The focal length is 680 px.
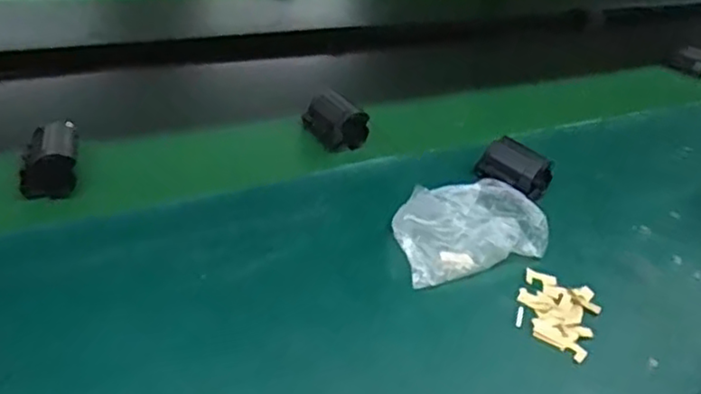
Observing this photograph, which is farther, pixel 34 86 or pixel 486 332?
pixel 34 86

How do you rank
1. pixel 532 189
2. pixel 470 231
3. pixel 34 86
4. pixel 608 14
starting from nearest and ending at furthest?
pixel 470 231 → pixel 532 189 → pixel 34 86 → pixel 608 14

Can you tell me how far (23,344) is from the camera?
18.34 inches

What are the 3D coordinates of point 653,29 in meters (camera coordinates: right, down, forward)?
(0.578, -0.320, 1.290)

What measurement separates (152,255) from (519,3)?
1.01 m

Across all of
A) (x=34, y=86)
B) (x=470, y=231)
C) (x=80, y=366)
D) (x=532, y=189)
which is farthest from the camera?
(x=34, y=86)

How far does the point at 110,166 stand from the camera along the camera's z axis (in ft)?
2.04

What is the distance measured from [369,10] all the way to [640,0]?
1.707 ft

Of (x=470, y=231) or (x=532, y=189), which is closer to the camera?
(x=470, y=231)

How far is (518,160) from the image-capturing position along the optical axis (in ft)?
2.31

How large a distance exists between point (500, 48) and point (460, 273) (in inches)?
33.09

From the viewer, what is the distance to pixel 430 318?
55.9 centimetres

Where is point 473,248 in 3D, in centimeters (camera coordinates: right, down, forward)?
(11.2, 4.7, 61.4)

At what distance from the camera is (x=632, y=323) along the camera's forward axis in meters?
0.59

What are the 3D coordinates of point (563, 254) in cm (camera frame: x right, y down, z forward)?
(20.5, 5.5, 65.1)

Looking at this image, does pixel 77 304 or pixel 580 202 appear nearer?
pixel 77 304

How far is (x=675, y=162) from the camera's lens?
831 millimetres

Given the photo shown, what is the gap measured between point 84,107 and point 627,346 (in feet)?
2.42

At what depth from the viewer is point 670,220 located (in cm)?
73.0

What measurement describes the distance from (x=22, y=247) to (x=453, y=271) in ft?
1.15

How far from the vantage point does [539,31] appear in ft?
4.33

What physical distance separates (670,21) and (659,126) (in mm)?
493

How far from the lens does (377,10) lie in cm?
132.2
